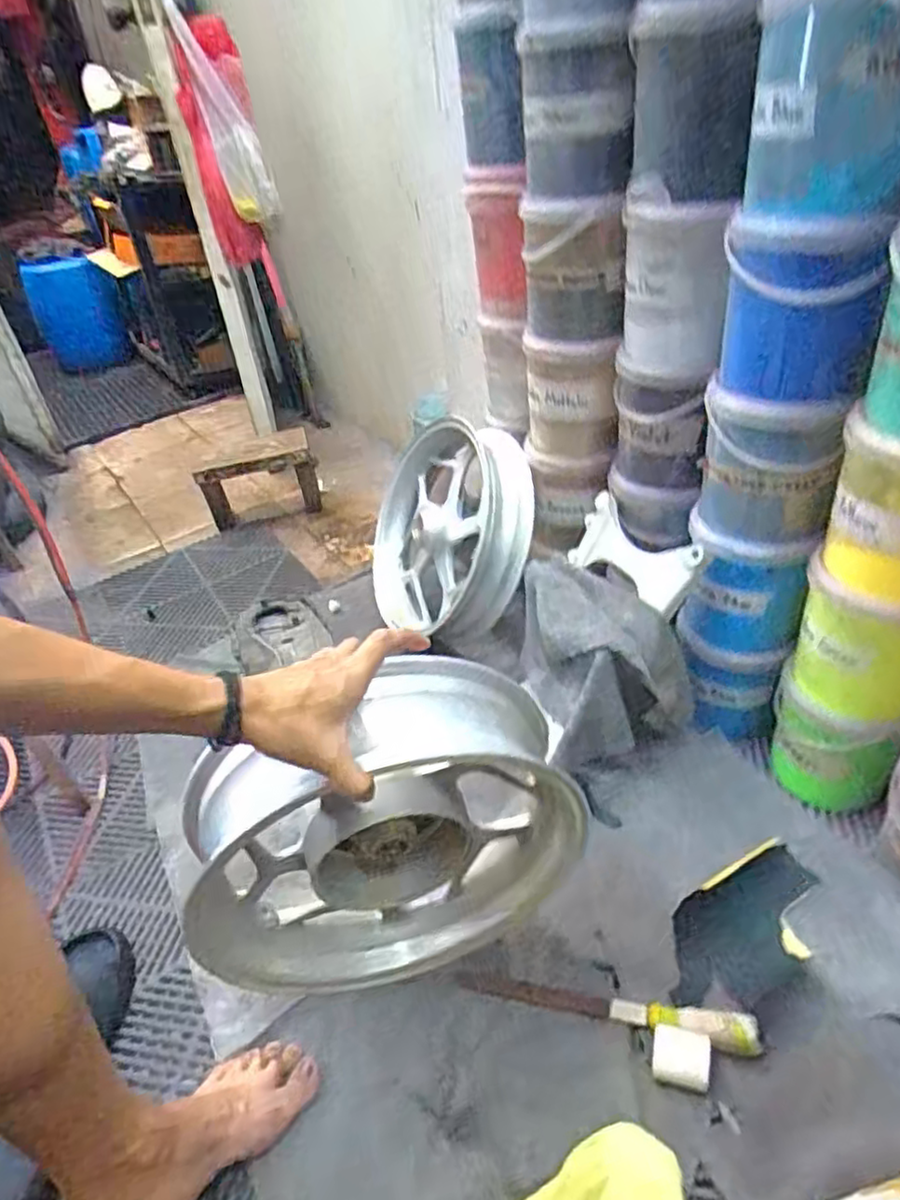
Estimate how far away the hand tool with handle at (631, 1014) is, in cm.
72.1
